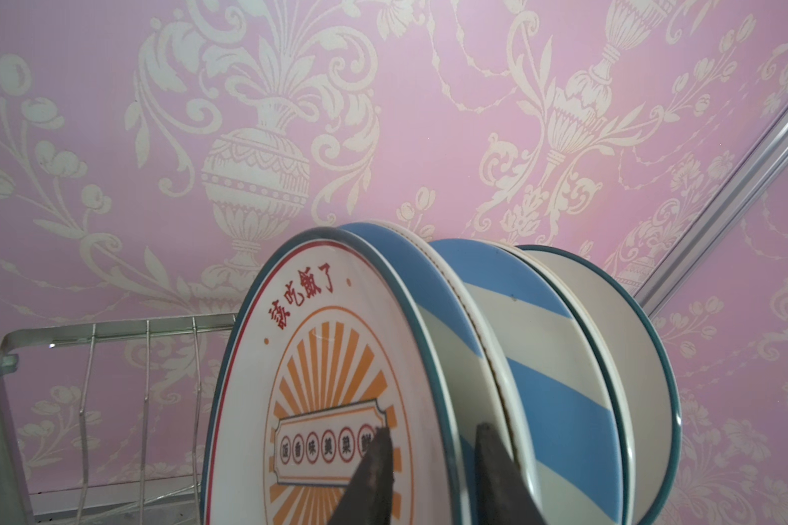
**Question:** Estimate the straight-line distance from the gripper tips to the striped plate at pixel 537,374.
(A) 80 millimeters
(B) 41 millimeters
(C) 155 millimeters
(D) 21 millimeters
**Answer:** (A)

